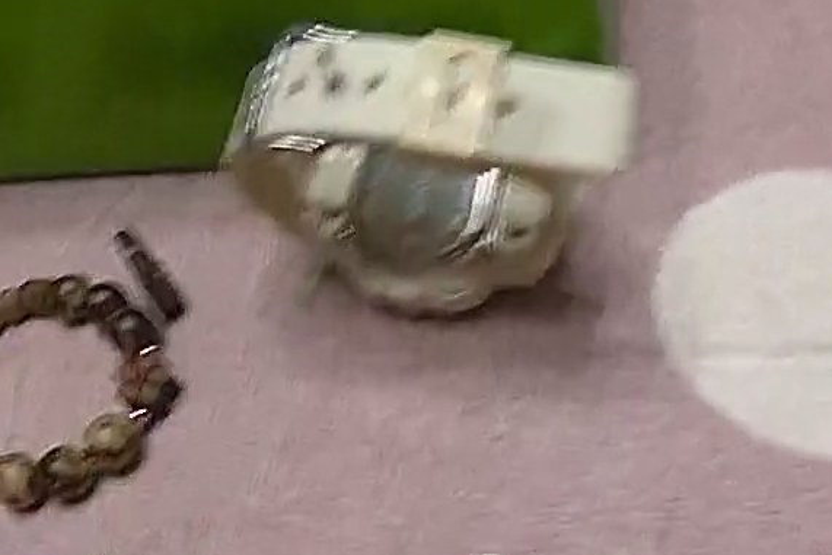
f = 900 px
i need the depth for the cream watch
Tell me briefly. 13.4 cm or so.
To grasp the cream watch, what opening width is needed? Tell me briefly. The cream watch: about 6.1 cm.
